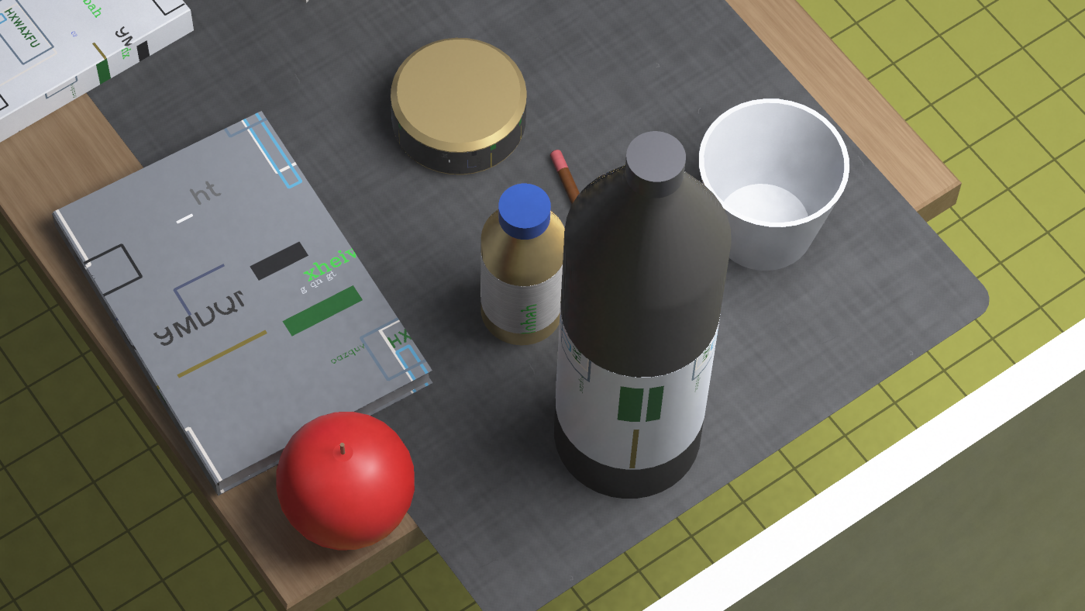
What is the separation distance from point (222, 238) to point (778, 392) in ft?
1.15

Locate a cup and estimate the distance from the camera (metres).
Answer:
[773, 177], 1.779 metres

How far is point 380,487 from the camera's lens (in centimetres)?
161.1

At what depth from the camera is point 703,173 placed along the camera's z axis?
1.70m

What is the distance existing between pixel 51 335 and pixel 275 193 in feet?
2.69

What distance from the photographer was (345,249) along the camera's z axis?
174.1cm

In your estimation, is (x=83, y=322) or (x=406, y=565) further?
(x=406, y=565)

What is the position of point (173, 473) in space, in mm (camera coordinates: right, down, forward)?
(-319, 145, 2465)

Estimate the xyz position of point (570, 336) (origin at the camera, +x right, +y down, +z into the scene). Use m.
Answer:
(0.015, 0.017, 1.555)

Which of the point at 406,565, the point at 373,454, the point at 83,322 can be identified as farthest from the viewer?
the point at 406,565

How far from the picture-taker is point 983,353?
8.327 ft

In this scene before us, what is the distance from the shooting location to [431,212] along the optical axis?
177.4 centimetres

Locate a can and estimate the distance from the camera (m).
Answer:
(458,105), 1.771 m

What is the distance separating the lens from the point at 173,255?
1736 mm

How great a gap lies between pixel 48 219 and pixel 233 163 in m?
0.12

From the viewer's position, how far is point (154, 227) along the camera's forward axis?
174.5 cm

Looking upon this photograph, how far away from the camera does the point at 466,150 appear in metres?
1.76

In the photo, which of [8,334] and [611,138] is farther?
[8,334]

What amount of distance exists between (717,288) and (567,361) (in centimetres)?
11.9
